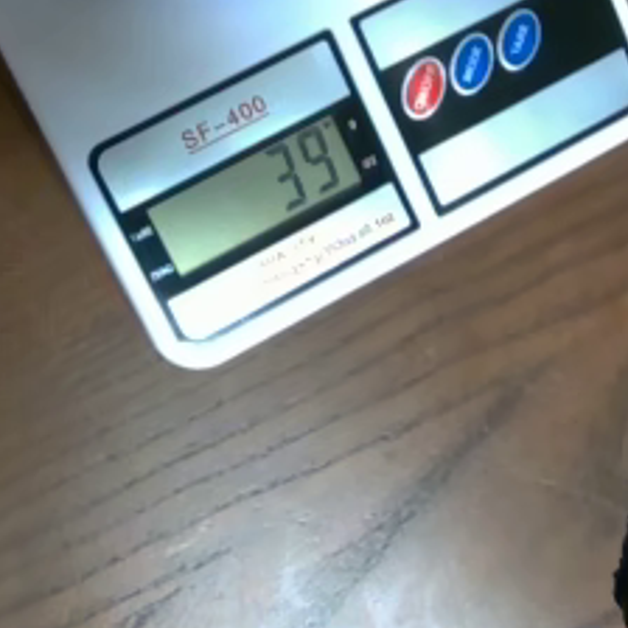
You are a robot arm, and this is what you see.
Q: Width of the display at (295, 172) please.
A: ~1.9 cm.
Q: The length of the display at (295, 172) is what?
A: ~5.1 cm.
Q: How far away does the display at (295, 172) sit from the point where this was shot?
A: ~22.7 cm.
